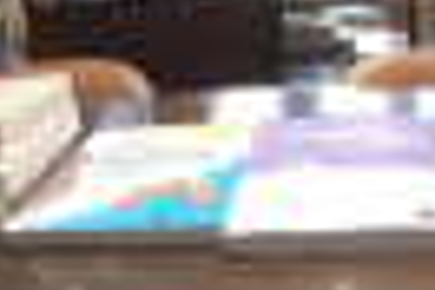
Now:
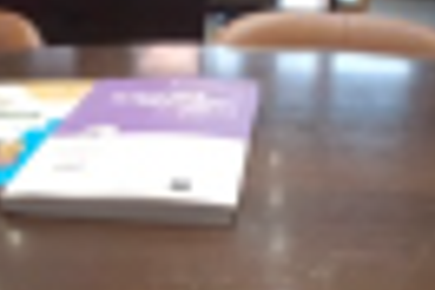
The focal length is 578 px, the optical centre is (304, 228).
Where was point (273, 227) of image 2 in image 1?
out of view
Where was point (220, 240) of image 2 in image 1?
out of view
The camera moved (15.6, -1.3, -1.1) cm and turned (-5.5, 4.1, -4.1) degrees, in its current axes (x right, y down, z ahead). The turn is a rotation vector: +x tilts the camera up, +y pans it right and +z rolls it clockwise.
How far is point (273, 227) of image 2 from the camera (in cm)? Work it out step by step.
In image 1: out of view, so can't triangulate
Depth by eye ≈ 43.3 cm
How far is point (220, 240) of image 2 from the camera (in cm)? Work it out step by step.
In image 1: out of view, so can't triangulate
Depth by eye ≈ 41.5 cm
